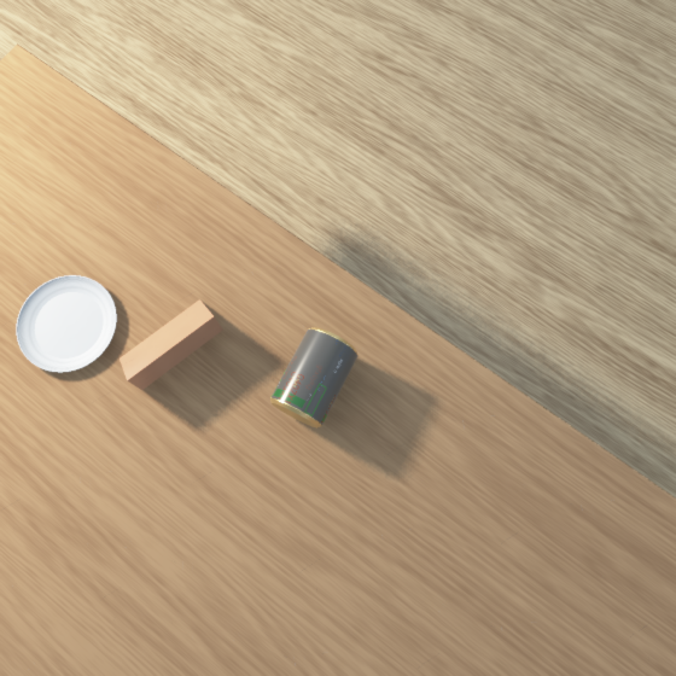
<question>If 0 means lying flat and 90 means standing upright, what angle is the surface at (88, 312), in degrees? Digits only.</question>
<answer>0</answer>
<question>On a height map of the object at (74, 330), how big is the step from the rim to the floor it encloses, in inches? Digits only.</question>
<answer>0.4</answer>
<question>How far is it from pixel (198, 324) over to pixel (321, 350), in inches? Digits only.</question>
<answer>6.7</answer>
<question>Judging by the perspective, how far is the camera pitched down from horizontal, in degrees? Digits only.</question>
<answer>74</answer>
